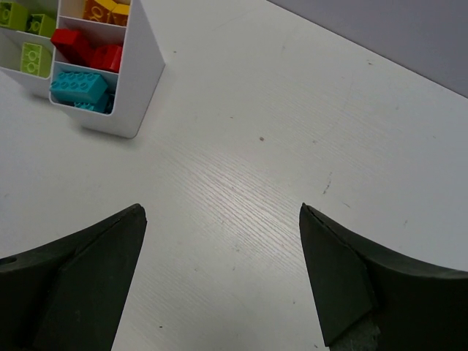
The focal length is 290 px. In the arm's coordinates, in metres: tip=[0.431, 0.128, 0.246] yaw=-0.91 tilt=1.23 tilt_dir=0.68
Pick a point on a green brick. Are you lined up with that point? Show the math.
Green brick: at (36, 58)
Spot straight below the gripper: (239, 253)
Offset right in the image ≈ -0.282 m
Offset up in the image ≈ 0.257 m
Image right, in the arm's axes = (cos(yaw), sin(yaw)) = (cos(-0.91), sin(-0.91)) = (0.614, -0.790)
Image up, in the arm's axes = (-sin(yaw), cos(yaw)) = (0.790, 0.614)
Move = offset right × image right + offset up × image up = -0.282 × (0.614, -0.790) + 0.257 × (0.790, 0.614) = (0.030, 0.381) m
Goal = tip + move = (0.431, 0.128) + (0.030, 0.381) = (0.461, 0.509) m
Length of the move = √(0.030² + 0.381²) = 0.382 m
Lined up (within 0.02 m)? 0.382 ≥ 0.02, so no
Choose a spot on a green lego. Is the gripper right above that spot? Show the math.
Green lego: at (15, 16)
Spot straight below the gripper: (239, 253)
Offset right in the image ≈ -0.290 m
Offset up in the image ≈ 0.291 m
Image right, in the arm's axes = (cos(yaw), sin(yaw)) = (cos(-0.91), sin(-0.91)) = (0.614, -0.790)
Image up, in the arm's axes = (-sin(yaw), cos(yaw)) = (0.790, 0.614)
Move = offset right × image right + offset up × image up = -0.290 × (0.614, -0.790) + 0.291 × (0.790, 0.614) = (0.052, 0.408) m
Goal = tip + move = (0.431, 0.128) + (0.052, 0.408) = (0.483, 0.536) m
Length of the move = √(0.052² + 0.408²) = 0.411 m
Lined up (within 0.02 m)? 0.411 ≥ 0.02, so no
